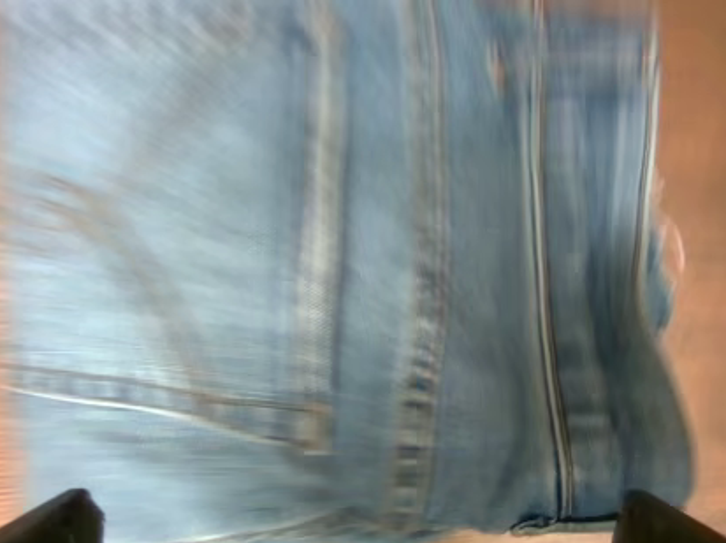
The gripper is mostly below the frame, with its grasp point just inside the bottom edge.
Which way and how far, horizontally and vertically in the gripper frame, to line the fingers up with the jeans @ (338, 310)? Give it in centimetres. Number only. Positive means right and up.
(-1.0, -3.7)
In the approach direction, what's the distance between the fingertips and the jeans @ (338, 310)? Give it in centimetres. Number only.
15.9
